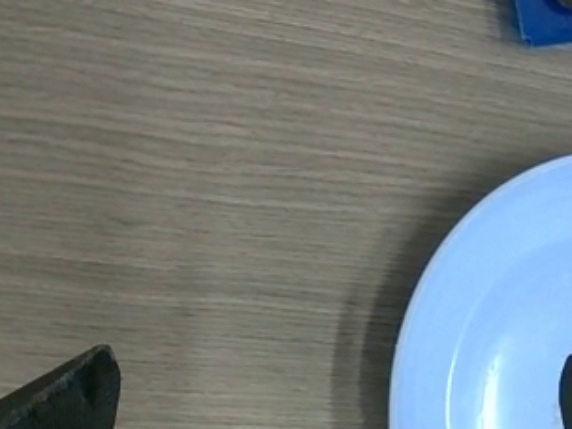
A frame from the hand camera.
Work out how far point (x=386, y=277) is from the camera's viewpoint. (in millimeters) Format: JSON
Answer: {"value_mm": 272}
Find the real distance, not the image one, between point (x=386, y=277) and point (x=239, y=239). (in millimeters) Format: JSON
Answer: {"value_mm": 56}
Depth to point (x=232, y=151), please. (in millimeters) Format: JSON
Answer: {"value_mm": 267}
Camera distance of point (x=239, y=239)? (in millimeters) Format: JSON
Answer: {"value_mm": 264}
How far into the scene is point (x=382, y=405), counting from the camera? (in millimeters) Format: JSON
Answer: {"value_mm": 265}
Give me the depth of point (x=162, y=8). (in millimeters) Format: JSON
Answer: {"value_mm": 270}
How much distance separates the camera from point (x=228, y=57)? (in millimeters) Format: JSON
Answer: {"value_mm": 272}
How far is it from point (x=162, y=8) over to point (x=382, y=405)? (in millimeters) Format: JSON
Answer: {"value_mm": 161}
